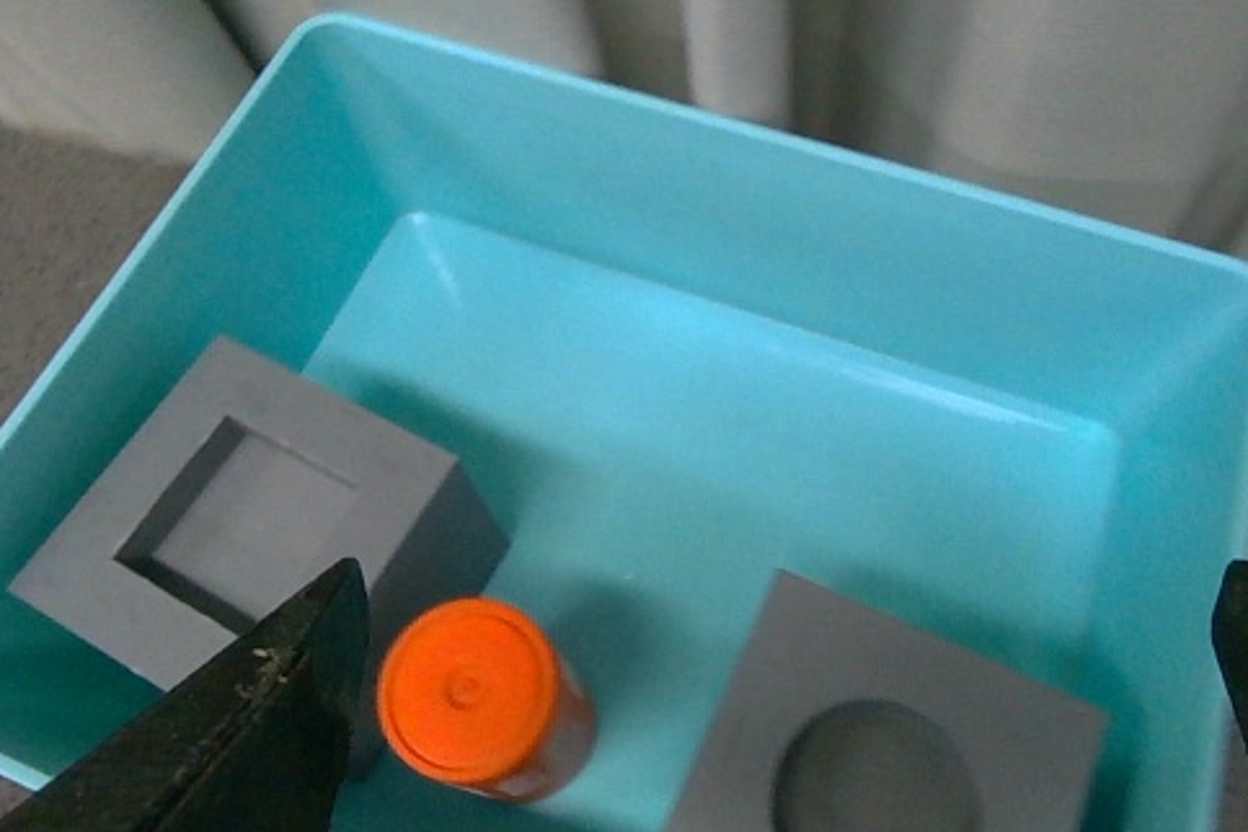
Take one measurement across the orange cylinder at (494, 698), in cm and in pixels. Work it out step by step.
Physical size ≈ 4.5 cm
Endpoints: (405, 762), (557, 654)
Apparent size = √((557 − 405)² + (762 − 654)²) = 186 px
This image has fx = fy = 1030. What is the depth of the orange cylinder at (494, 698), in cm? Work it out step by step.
Depth = focal length × physical size ÷ apparent size = 1030 × 4.5 ÷ 186 = 24.9 cm
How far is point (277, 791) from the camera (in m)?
0.080
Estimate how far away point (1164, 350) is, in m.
0.320
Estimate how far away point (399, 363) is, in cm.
39.3
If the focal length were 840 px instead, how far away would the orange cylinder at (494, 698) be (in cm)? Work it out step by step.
Depth = focal length × physical size ÷ apparent size = 840 × 4.5 ÷ 186 = 20.3 cm
